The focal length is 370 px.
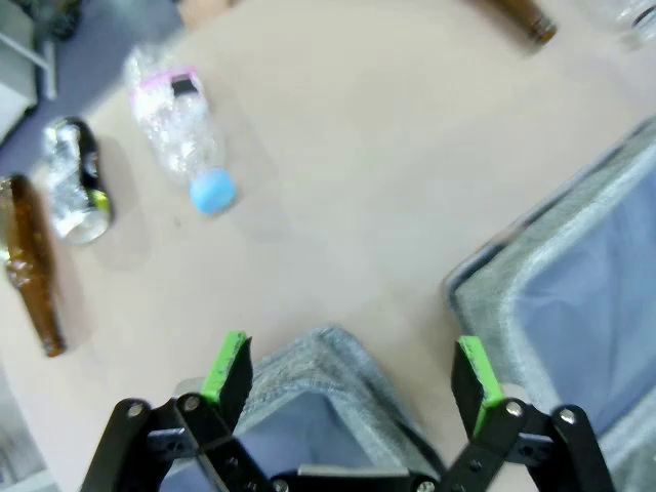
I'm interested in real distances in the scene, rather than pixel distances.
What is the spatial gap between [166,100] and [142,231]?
115 mm

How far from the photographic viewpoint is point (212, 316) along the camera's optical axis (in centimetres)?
28.1

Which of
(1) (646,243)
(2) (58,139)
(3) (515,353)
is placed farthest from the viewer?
(2) (58,139)

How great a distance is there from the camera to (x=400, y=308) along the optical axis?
0.262 m

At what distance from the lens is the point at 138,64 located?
0.266 meters

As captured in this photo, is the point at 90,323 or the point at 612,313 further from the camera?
the point at 90,323

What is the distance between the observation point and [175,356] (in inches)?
11.14

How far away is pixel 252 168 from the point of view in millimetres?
287

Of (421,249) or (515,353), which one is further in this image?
(421,249)

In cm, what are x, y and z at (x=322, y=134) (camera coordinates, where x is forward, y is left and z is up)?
(28.2, 0.4, 9.1)

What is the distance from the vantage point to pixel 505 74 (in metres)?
0.264

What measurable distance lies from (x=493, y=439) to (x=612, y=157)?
288mm

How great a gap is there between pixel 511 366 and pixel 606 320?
0.152 meters

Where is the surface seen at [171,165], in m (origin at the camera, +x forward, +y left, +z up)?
(0.258, 0.117, 0.065)

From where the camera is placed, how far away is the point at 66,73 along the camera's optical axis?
1213 millimetres

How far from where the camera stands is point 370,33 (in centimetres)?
28.4

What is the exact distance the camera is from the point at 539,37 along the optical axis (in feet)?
0.770

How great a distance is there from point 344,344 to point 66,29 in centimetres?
194.1

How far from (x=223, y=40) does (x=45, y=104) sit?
1.536 meters

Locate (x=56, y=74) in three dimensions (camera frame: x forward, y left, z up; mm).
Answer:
(1226, 1233, 806)

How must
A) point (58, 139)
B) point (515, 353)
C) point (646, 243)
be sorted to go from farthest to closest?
point (58, 139)
point (646, 243)
point (515, 353)

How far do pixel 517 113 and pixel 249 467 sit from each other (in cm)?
30.0

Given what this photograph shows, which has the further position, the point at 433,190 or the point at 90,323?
the point at 90,323
